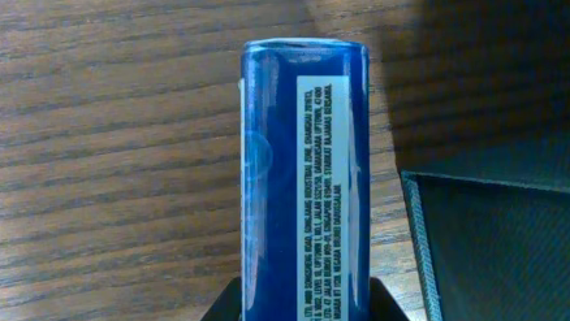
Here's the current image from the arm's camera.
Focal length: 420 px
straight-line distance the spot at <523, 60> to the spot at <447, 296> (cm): 6.8
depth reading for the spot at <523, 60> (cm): 11.5
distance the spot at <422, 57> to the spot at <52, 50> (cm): 9.0
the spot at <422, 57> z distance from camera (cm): 11.0
